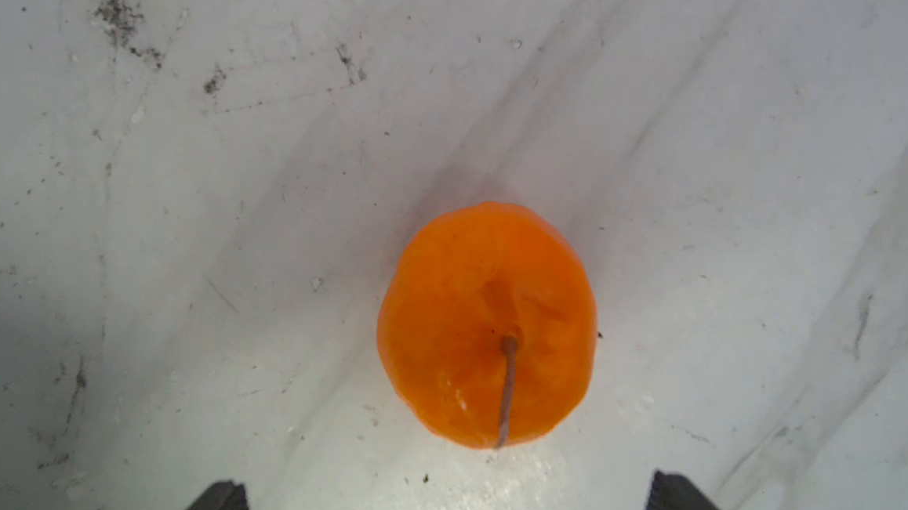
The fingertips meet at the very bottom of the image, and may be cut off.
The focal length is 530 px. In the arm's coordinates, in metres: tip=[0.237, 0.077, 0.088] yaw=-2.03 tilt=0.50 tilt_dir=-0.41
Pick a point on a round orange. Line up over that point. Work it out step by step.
Round orange: at (487, 323)
Where the gripper would land: (442, 423)
Offset right in the picture ≈ 0.011 m
Offset up in the picture ≈ 0.025 m
Picture right, in the arm's axes = (cos(yaw), sin(yaw)) = (cos(-2.03), sin(-2.03)) = (-0.443, -0.896)
Picture up, in the arm's axes = (-sin(yaw), cos(yaw)) = (0.896, -0.443)
Move = offset right × picture right + offset up × picture up = 0.011 × (-0.443, -0.896) + 0.025 × (0.896, -0.443) = (0.018, -0.021) m
New position = tip + move = (0.237, 0.077) + (0.018, -0.021) = (0.255, 0.056) m
Distance to move = √(0.018² + (-0.021)²) = 0.028 m
Lined up to begin with (within 0.02 m)? 0.028 ≥ 0.02, so no
